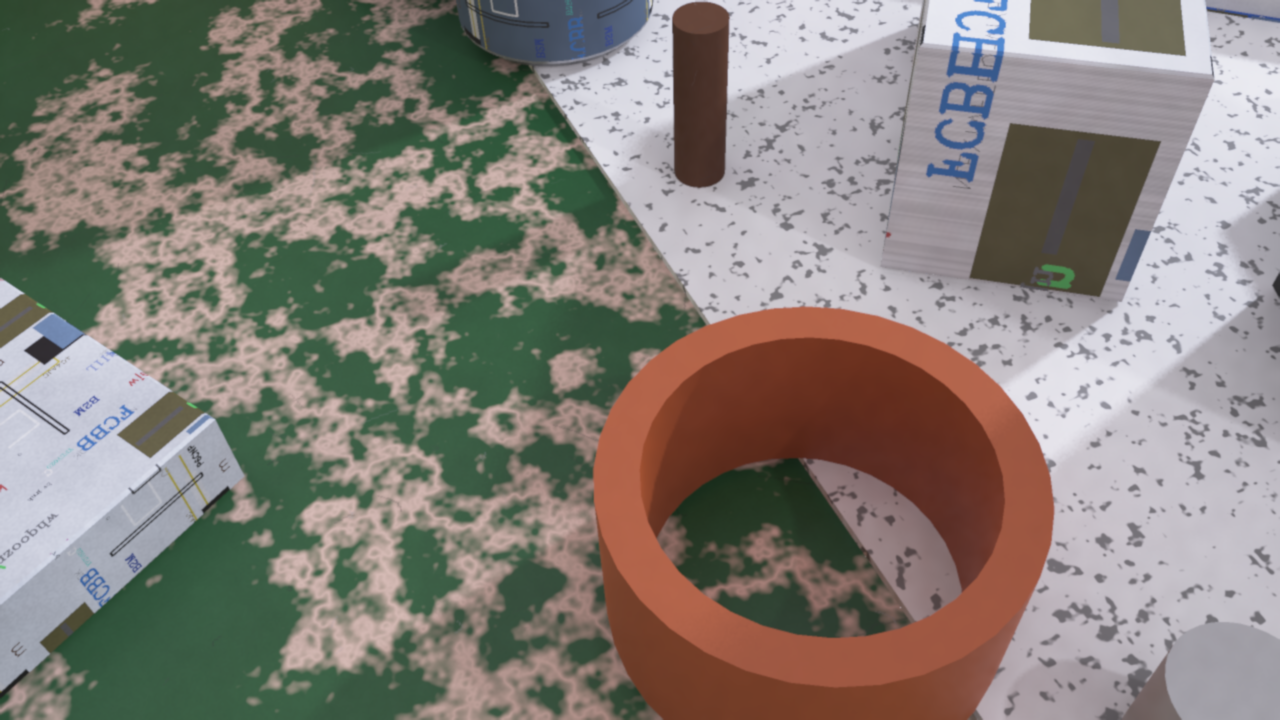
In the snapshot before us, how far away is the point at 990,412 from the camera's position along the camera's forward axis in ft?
0.823

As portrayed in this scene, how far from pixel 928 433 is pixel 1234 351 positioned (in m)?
0.112

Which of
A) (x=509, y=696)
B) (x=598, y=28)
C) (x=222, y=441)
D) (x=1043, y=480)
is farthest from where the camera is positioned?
(x=598, y=28)

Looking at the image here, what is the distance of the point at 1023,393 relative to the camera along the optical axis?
0.315 meters

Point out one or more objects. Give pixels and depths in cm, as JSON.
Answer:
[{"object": "box", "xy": [1044, 138], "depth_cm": 29.9}]

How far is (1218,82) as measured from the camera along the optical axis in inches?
15.76

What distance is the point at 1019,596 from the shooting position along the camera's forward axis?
222mm

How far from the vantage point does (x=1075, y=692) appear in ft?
0.850

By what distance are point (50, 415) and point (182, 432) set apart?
0.036 metres

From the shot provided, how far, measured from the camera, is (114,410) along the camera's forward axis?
291 mm

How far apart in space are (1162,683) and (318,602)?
19.1cm

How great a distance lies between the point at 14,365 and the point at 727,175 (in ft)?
0.710

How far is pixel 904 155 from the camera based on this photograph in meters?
0.313

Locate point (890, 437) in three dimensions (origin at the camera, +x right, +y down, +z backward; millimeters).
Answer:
(62, 19, -283)

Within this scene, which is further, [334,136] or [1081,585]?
[334,136]

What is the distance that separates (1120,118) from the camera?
289 millimetres

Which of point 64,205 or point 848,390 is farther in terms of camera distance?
point 64,205

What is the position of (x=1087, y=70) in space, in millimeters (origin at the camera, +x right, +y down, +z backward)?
(109, -71, -281)
